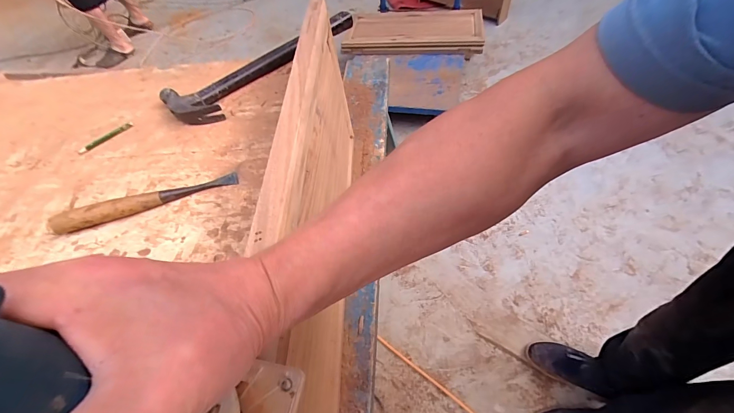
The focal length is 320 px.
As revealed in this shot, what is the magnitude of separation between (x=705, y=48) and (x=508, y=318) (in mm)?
989

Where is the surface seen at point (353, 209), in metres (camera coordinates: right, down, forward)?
(-0.008, 0.002, 0.185)

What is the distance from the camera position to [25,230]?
0.450 meters

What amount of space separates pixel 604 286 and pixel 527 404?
45.7cm

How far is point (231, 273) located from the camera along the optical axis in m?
0.154

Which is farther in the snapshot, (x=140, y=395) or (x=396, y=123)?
(x=396, y=123)

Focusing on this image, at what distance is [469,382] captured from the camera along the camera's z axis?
0.915 metres

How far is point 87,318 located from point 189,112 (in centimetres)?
50.0

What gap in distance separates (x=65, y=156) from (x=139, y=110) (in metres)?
0.137

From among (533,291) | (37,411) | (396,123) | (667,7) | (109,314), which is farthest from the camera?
(396,123)

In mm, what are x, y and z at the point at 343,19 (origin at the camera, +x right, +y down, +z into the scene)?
(-50, -391, 662)

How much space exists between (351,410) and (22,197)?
1.969 feet

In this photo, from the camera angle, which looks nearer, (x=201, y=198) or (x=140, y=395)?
(x=140, y=395)

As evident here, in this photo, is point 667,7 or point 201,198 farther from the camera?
point 201,198

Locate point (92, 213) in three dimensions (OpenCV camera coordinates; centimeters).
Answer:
(-36.5, 0.9, 42.1)

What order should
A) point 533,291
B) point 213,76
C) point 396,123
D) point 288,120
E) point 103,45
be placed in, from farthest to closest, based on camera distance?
point 103,45 > point 396,123 > point 533,291 > point 213,76 > point 288,120

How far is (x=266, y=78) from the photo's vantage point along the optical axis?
0.598 metres

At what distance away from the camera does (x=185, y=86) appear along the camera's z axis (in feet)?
2.058

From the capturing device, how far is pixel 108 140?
542 mm

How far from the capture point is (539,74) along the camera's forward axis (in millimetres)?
214

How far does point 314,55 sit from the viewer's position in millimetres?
460

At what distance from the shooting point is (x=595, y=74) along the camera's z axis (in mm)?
190

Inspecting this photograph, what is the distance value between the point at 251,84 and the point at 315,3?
180 mm
